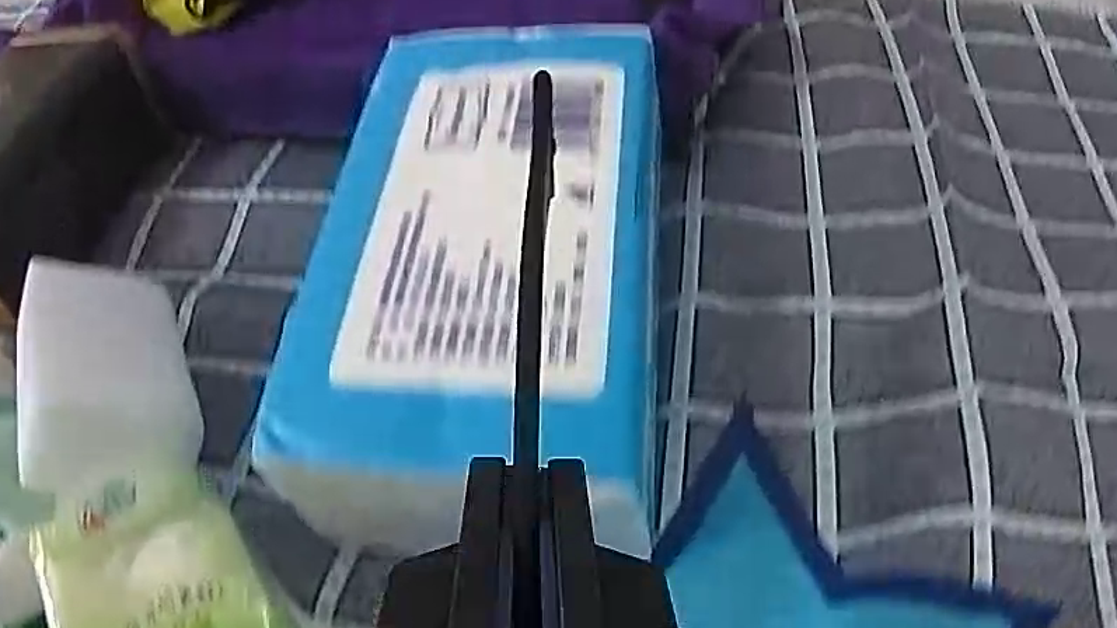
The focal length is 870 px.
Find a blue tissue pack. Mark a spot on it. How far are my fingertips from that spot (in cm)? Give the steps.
Where the fingertips would meet: pixel (532, 501), depth ≈ 12.9 cm
Blue tissue pack: pixel (394, 369), depth ≈ 19.6 cm
Ahead = object depth - fingertip depth = 19.6 - 12.9 = 6.7 cm
Right of the fingertips ≈ -3.1 cm
Down from the fingertips ≈ -1.2 cm
Distance = √(ahead² + right² + down²) = √(6.7² + (-3.1)² + (-1.2)²) = 7.5 cm
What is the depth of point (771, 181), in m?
0.298
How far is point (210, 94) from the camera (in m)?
0.340
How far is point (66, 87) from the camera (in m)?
0.302
